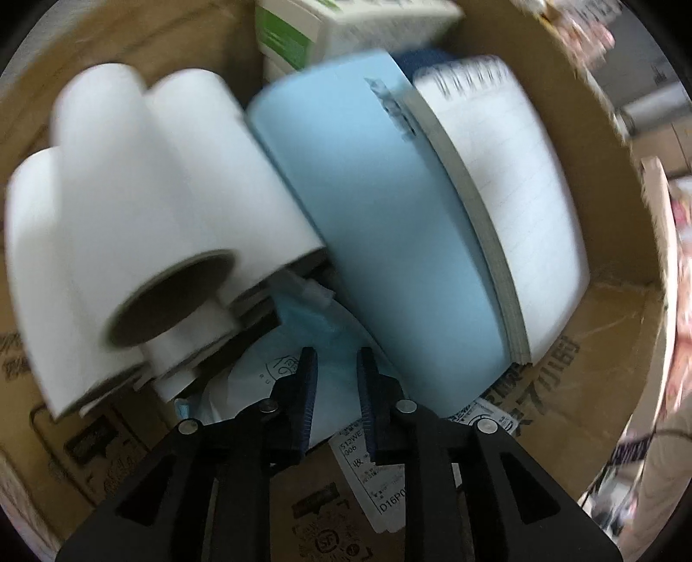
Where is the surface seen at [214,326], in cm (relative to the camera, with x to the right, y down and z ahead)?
(-4.6, 1.4, 8.9)

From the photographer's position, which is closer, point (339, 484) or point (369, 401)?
point (369, 401)

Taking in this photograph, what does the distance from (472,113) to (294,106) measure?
0.199ft

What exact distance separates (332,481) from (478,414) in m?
0.081

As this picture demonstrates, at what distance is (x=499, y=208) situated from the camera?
7.8cm

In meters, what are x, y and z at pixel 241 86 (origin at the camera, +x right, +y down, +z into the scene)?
(-0.056, -0.113, 0.110)

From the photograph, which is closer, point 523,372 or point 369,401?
point 369,401

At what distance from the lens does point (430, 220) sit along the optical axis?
84 millimetres

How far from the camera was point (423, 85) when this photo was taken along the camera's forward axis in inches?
2.51

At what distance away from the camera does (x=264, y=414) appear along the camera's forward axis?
0.232 feet

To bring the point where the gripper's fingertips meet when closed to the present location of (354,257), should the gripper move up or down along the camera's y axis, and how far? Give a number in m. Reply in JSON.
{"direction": "up", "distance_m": 0.045}

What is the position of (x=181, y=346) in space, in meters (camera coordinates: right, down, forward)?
(-0.055, 0.020, 0.079)

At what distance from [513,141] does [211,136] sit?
0.111 meters

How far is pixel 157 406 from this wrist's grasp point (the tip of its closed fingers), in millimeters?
132

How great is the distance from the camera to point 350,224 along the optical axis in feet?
0.273

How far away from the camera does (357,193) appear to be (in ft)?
0.263

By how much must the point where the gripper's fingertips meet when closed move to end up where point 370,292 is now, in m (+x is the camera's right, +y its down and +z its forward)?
(0.011, -0.033, -0.040)

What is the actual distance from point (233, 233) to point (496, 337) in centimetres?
11.0

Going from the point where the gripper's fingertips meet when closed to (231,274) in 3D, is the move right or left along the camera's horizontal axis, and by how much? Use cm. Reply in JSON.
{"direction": "left", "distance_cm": 3.2}

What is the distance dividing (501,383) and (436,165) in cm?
10.4

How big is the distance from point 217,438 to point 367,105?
11.2cm

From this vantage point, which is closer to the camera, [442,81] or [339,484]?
[442,81]

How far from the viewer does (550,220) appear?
87 millimetres

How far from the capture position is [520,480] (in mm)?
43

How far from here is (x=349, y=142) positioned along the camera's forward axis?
7.5 cm
